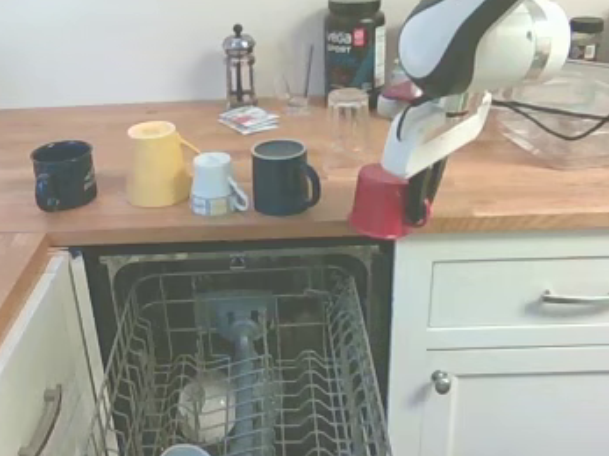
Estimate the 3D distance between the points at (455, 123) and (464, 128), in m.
0.03
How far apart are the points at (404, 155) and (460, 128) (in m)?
0.13
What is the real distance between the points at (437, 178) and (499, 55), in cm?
26.2
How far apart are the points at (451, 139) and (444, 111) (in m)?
0.06
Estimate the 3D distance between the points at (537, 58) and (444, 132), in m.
0.18
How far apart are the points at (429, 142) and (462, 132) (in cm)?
8.8
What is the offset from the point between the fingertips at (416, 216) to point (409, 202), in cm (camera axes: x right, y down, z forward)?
-1.4, -2.0, -1.7
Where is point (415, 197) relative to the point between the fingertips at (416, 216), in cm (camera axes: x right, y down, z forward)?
-1.0, -2.7, -2.8
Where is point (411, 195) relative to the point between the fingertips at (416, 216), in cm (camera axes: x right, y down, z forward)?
-1.4, -2.9, -2.5
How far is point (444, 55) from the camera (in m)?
0.67
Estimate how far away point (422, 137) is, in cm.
81.7
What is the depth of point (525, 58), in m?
0.70
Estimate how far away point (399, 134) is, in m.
0.81
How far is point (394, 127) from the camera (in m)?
0.82
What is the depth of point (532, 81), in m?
0.72
